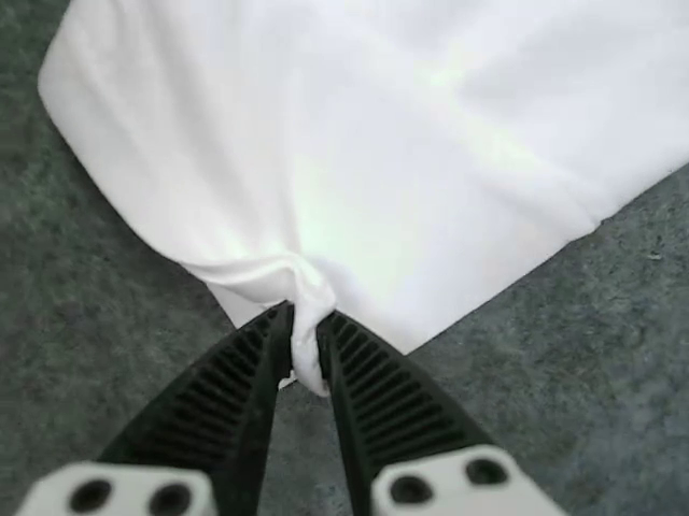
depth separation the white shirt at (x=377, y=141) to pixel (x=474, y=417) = 30 millimetres
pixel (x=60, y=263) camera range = 138 millimetres
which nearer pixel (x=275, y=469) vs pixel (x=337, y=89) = Pixel (x=337, y=89)
